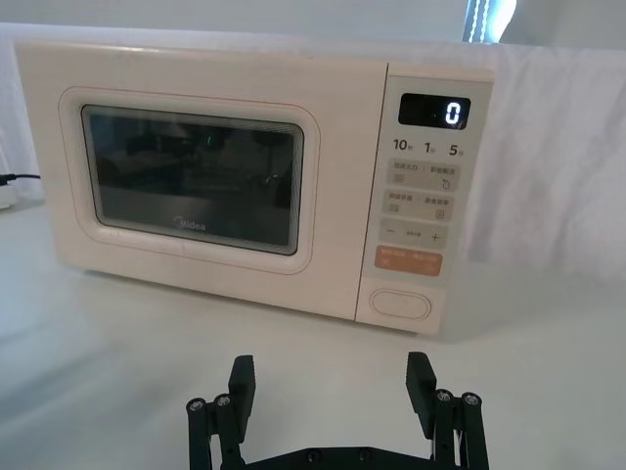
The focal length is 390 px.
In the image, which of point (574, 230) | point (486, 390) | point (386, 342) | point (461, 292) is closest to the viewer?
point (486, 390)

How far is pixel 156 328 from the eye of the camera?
0.37m

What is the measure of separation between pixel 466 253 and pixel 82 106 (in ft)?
1.92

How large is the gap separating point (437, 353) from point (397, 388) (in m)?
0.07

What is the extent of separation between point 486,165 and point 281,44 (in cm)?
36.3

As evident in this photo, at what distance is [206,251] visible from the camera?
15.59 inches

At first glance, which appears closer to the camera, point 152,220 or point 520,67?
point 152,220

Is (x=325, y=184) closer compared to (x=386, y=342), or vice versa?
(x=325, y=184)

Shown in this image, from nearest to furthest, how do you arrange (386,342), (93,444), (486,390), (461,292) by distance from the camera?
(93,444)
(486,390)
(386,342)
(461,292)

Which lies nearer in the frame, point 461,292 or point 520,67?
point 461,292

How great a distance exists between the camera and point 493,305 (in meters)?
0.46

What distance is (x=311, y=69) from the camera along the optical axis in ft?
1.01

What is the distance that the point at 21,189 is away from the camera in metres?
0.69

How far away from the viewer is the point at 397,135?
0.31 metres

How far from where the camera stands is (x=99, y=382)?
30.5 centimetres

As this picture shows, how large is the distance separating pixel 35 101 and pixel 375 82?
0.33 metres

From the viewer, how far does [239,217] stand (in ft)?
1.24

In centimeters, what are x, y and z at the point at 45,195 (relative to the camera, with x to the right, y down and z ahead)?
(-28.8, -4.5, 41.2)

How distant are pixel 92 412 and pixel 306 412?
15.7 centimetres

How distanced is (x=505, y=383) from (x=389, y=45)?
0.45 m

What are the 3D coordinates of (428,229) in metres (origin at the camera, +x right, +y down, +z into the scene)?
(0.101, -0.007, 0.334)

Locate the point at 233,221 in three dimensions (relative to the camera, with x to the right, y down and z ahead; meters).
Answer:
(-0.078, -0.015, 0.381)

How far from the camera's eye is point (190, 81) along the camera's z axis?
33.0 cm
